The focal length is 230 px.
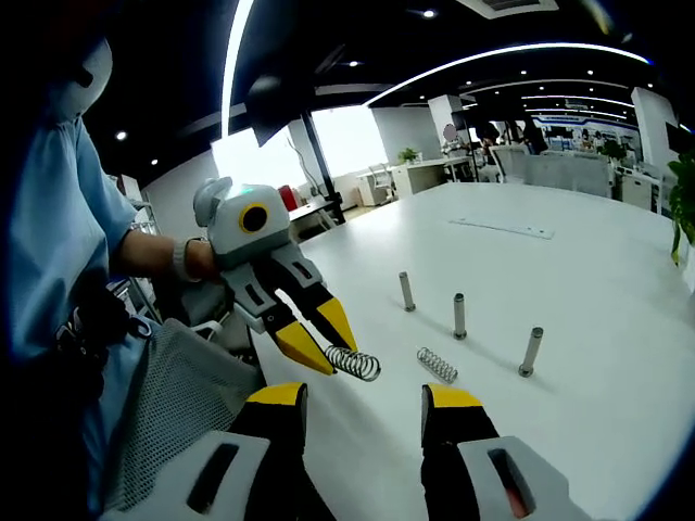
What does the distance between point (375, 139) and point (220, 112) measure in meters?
3.20

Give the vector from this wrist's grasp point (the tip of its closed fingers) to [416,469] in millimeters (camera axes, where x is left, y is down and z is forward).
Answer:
(-44, 95, 8)

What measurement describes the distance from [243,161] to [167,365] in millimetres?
4507

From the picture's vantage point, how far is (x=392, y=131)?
440.9cm

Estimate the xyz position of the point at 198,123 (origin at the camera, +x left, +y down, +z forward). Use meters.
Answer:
(2.708, -2.614, 2.568)

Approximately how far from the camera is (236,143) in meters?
3.40

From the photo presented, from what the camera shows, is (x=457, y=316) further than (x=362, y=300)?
No

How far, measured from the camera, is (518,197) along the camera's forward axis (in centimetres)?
64.7

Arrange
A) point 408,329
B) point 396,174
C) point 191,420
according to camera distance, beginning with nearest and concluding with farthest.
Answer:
point 191,420, point 408,329, point 396,174

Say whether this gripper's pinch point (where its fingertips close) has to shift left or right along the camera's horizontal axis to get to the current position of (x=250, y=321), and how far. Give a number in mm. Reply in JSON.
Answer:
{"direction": "left", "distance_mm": 88}

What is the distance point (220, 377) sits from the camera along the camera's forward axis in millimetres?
246

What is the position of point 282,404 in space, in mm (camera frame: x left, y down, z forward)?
(30, 52, 80)

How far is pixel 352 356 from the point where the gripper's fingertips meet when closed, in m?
0.02

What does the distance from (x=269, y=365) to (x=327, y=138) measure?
4758mm

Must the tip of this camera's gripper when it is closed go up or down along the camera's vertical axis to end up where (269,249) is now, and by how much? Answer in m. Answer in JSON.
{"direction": "up", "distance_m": 0.087}

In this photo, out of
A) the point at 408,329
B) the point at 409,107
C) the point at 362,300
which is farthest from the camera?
the point at 409,107

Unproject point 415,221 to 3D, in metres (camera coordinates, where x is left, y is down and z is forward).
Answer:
(-0.179, -0.166, 0.676)

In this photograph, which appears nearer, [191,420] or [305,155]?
[191,420]

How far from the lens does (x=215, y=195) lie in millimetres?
163

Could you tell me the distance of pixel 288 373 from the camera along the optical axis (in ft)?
0.91

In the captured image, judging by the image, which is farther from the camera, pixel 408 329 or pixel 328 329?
pixel 408 329

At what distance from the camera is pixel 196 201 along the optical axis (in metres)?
0.16

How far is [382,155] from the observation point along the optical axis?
455.0 centimetres

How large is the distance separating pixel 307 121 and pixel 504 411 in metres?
1.15

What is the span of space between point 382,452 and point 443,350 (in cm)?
13.2

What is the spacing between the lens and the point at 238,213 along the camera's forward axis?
0.530 ft

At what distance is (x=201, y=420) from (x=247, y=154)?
4.59 meters
